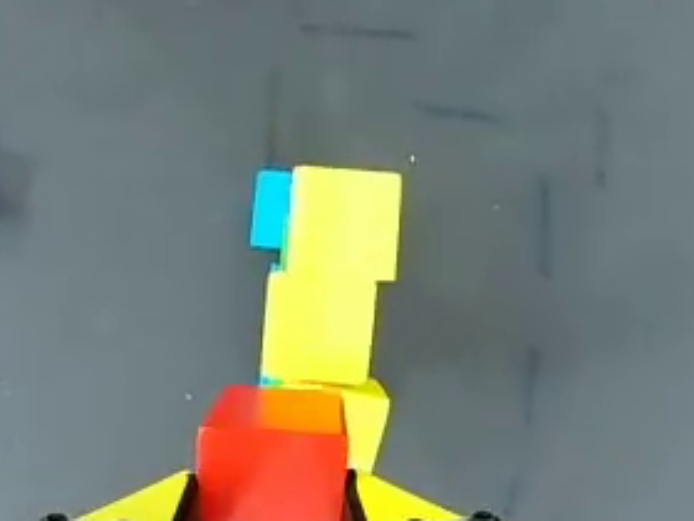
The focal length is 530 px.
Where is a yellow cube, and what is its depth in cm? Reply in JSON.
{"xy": [340, 207], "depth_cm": 14.1}
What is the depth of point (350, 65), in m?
0.224
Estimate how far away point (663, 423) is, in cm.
22.4
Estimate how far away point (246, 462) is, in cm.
9.8
